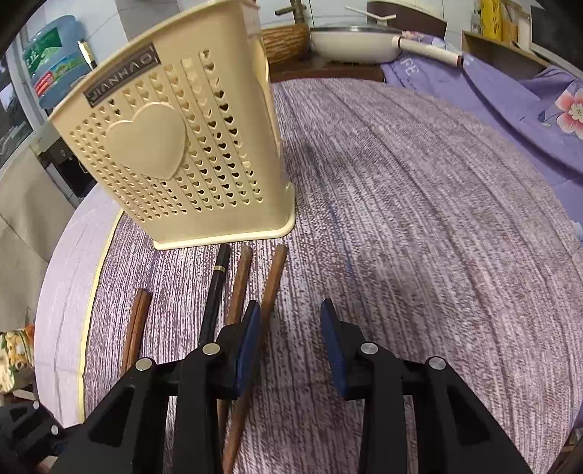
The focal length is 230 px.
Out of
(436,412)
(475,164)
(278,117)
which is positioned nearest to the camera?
(436,412)

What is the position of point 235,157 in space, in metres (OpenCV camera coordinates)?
(-0.030, -0.042, 0.116)

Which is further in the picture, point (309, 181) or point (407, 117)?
point (407, 117)

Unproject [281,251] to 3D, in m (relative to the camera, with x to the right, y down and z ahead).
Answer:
(-0.007, 0.010, 0.157)

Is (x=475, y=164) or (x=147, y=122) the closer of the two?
(x=147, y=122)

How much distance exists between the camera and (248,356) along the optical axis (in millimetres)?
83

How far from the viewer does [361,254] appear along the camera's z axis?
0.151 metres

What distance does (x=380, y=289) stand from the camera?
13.3cm

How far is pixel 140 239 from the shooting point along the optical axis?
0.201 metres

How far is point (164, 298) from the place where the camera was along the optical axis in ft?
0.508

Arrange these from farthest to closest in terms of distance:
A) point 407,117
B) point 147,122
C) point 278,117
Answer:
point 278,117 > point 407,117 > point 147,122

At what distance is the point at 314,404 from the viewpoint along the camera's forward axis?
99 millimetres

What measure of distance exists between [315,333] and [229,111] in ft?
0.410

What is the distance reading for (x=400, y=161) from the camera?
20.5 cm

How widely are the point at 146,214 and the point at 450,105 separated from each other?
47.4 centimetres

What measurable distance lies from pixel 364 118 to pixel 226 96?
24.4 centimetres

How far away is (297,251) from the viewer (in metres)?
0.161

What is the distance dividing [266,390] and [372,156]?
0.221 meters

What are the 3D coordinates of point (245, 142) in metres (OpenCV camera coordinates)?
(-0.023, -0.048, 0.109)

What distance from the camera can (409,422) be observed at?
0.081 m

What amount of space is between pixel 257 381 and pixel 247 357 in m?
0.046

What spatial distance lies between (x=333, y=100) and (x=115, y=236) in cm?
36.9

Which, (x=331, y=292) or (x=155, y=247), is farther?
(x=155, y=247)
